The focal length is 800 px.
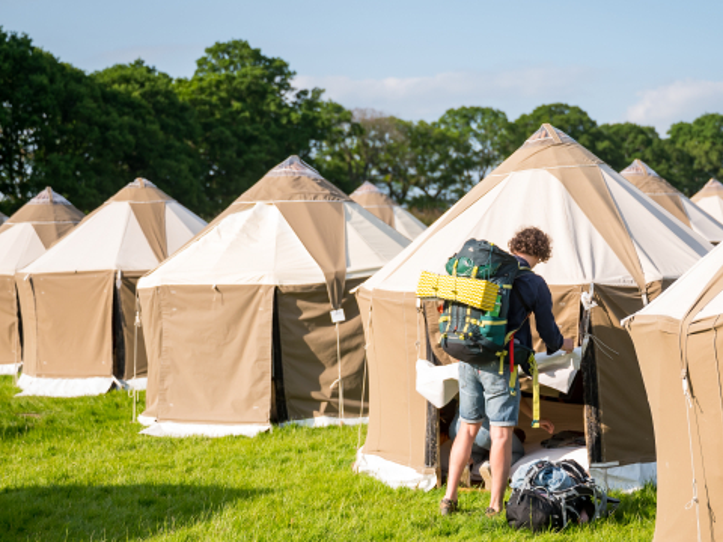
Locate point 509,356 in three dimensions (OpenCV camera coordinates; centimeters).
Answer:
(92, 53, 498)

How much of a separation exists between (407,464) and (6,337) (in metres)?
10.2

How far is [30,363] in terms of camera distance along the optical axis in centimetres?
1234

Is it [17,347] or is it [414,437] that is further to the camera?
[17,347]

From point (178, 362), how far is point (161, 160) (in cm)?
2162

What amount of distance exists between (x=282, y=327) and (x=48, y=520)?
352cm

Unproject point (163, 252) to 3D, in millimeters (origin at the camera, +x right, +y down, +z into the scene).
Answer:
(-3013, -287, 12301)

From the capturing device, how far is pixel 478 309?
4.81 metres

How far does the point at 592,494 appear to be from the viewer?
16.8 feet

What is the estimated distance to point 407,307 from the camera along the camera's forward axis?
6.22m

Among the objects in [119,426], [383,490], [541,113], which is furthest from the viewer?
[541,113]

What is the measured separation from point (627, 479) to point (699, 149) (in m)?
55.4

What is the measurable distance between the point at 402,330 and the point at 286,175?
448 cm

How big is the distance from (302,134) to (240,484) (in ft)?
105

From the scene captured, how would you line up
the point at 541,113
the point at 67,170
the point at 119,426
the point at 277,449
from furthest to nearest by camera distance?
the point at 541,113 > the point at 67,170 > the point at 119,426 > the point at 277,449

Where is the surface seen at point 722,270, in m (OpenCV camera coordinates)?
(1.85, 0.00, 4.10)

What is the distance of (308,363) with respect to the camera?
29.4ft

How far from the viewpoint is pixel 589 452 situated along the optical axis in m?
5.80

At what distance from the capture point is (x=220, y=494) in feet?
20.4

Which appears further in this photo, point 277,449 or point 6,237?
point 6,237

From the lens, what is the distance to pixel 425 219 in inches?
1715

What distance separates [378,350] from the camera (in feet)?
21.9

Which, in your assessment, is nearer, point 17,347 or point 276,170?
point 276,170
